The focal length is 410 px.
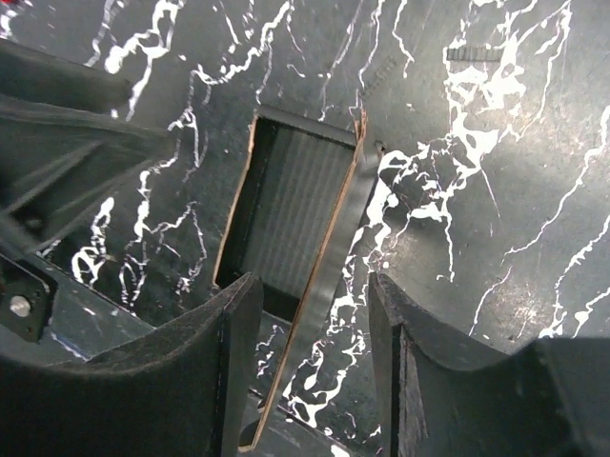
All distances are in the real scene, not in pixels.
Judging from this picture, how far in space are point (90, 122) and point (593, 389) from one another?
0.665 ft

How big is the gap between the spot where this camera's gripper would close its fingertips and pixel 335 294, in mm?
144

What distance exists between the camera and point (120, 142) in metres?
0.200

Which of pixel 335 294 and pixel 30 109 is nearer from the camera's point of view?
pixel 30 109

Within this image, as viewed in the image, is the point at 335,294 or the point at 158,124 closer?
the point at 335,294

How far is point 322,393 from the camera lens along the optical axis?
0.309 meters

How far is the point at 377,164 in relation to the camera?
0.850 ft

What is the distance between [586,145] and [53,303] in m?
0.434

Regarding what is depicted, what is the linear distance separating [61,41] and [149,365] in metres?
0.343

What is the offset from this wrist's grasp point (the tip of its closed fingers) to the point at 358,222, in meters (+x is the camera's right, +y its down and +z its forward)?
(0.032, -0.023, 0.118)

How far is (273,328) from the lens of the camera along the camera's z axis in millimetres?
312

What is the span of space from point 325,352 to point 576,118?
8.68 inches

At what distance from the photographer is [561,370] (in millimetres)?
31

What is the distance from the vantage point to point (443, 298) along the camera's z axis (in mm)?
265

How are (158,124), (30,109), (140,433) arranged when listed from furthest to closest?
(158,124) > (30,109) > (140,433)

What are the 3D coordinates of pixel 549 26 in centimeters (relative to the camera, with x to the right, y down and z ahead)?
(13.4, -11.1, 21.6)

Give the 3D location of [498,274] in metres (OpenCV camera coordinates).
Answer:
(0.122, 0.029, 0.250)

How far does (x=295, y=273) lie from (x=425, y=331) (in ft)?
0.695

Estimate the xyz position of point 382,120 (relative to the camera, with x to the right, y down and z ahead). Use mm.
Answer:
(49, -67, 256)

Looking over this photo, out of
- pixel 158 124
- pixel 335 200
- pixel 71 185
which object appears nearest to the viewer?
pixel 71 185

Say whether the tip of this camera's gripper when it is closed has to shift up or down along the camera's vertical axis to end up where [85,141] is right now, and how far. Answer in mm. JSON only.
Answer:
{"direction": "up", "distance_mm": 58}

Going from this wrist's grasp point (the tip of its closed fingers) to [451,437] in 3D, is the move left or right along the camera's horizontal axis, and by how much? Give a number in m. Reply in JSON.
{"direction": "right", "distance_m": 0.017}

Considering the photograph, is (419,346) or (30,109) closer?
(419,346)

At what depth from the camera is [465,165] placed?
0.244 m

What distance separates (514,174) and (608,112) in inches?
2.27

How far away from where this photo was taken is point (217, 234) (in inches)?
12.28

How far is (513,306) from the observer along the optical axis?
0.822ft
